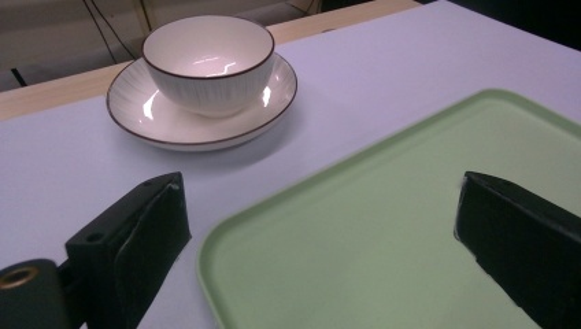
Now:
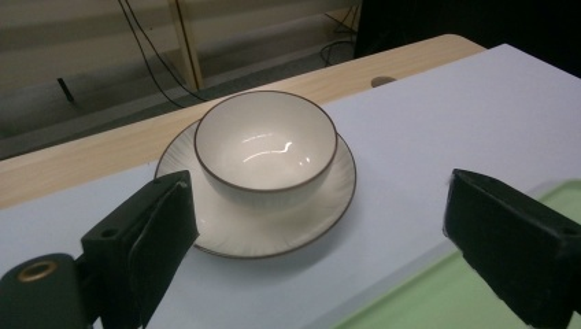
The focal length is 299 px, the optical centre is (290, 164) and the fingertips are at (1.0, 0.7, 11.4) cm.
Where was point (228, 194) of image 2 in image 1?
[174, 88]
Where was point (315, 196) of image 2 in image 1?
[262, 108]
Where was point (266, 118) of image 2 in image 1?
[211, 40]
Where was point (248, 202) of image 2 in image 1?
[193, 95]
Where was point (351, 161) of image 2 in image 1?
[293, 74]
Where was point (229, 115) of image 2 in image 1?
[176, 36]
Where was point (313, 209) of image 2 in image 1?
[259, 116]
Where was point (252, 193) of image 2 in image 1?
[194, 82]
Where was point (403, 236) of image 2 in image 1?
[341, 136]
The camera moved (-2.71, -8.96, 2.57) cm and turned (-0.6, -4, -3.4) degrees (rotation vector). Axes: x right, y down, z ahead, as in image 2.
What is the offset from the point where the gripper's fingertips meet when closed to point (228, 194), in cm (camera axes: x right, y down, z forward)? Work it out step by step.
Match in image 1: (174, 88)
Lens distortion: small
With the camera's turn undone = (174, 88) rotated by (0.6, 4, 3.4) degrees = (202, 80)
Disparity in y = 80 - 194 = -114 px
Pixels from centre = 80 - 164 = -84 px
Depth = (focal length × move down - pixels from centre × move ahead) / disparity = (299 × (-8.96) - (-84) × 2.57) / (-114) = (-2679.04 - (-215.88)) / (-114) = -2463.16 / (-114) = 21.6 cm
Right of the camera = (x - centre x) × depth / focal length = (228 - 290) × 21.6 / 299 = -4.5 cm
Down from the camera = (y - centre y) × depth / focal length = (194 - 164) × 21.6 / 299 = 2.2 cm
Offset = (right, down, depth) - fingertips = (-4.5, 2.2, 21.6) - (1.0, 0.7, 11.4) = (-5.5, 1.5, 10.2) cm
Between the fingers? no
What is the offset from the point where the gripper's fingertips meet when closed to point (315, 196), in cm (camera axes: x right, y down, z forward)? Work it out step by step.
Match in image 1: (262, 108)
Lens distortion: small
With the camera's turn undone = (262, 108) rotated by (0.6, 4, 3.4) degrees = (286, 104)
Disparity in y = 104 - 196 = -92 px
Pixels from centre = 104 - 164 = -60 px
Depth = (focal length × move down - pixels from centre × move ahead) / disparity = (299 × (-8.96) - (-60) × 2.57) / (-92) = (-2679.04 - (-154.2)) / (-92) = -2524.84 / (-92) = 27.4 cm
Right of the camera = (x - centre x) × depth / focal length = (315 - 290) × 27.4 / 299 = 2.3 cm
Down from the camera = (y - centre y) × depth / focal length = (196 - 164) × 27.4 / 299 = 2.9 cm
Offset = (right, down, depth) - fingertips = (2.3, 2.9, 27.4) - (1.0, 0.7, 11.4) = (1.3, 2.2, 16.0) cm
Between the fingers? no
